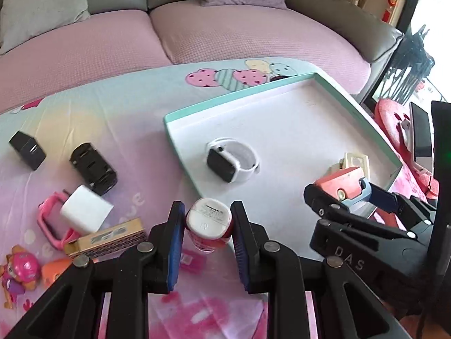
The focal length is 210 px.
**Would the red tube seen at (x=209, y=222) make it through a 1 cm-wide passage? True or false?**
false

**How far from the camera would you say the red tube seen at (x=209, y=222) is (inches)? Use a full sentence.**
The camera sees the red tube seen at (x=209, y=222) at a depth of 4.0 in.

